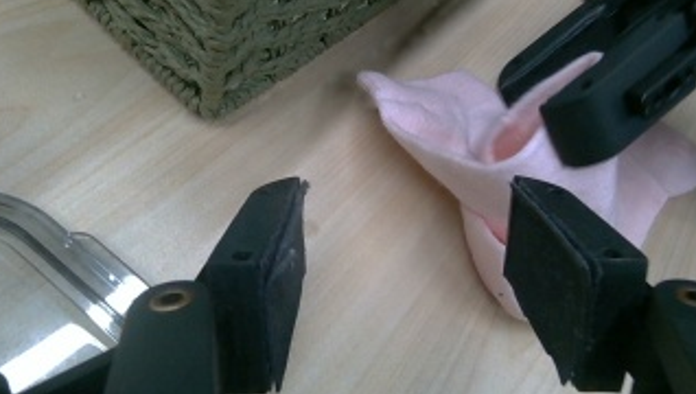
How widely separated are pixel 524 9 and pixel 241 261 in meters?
0.238

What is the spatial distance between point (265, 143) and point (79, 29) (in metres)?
0.073

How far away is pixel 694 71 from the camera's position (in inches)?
4.42

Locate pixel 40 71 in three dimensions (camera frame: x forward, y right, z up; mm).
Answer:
(150, -97, 40)

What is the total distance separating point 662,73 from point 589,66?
0.053 feet

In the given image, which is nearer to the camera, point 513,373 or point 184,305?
point 184,305

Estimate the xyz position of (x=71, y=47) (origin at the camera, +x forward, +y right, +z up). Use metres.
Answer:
(0.156, -0.091, 0.050)

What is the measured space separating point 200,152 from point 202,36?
4.2 cm

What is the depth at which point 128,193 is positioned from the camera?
14.3cm

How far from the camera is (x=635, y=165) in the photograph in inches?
8.26

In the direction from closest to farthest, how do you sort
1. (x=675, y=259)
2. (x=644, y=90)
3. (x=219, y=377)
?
(x=219, y=377), (x=644, y=90), (x=675, y=259)

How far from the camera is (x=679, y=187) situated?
0.213m

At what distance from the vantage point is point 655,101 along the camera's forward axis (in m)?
0.113

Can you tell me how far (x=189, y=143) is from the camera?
0.511 ft

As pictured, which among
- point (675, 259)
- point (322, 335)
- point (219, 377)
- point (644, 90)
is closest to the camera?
point (219, 377)

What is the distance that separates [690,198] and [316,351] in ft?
0.678

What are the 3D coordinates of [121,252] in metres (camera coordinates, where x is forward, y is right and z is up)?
(0.135, -0.064, -0.016)

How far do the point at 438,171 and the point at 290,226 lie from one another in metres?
0.082

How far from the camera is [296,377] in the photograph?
137 mm

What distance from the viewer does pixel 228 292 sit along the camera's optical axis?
0.072 m

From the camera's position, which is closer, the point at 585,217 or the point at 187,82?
the point at 585,217

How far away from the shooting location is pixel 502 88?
134 millimetres

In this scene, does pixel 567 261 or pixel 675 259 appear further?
pixel 675 259
